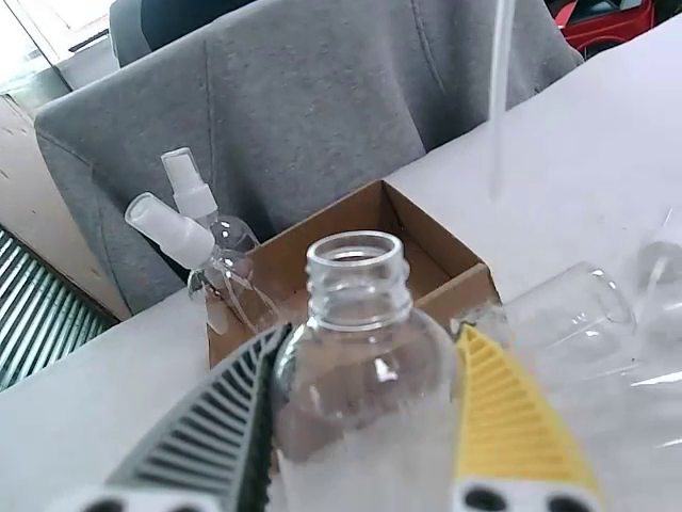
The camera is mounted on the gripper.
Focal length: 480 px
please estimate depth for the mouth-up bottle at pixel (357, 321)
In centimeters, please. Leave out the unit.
9.9

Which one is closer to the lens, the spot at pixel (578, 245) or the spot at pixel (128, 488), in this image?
spot at pixel (128, 488)

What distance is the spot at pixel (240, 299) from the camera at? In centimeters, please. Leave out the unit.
27.3

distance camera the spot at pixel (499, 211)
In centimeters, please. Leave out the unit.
35.8

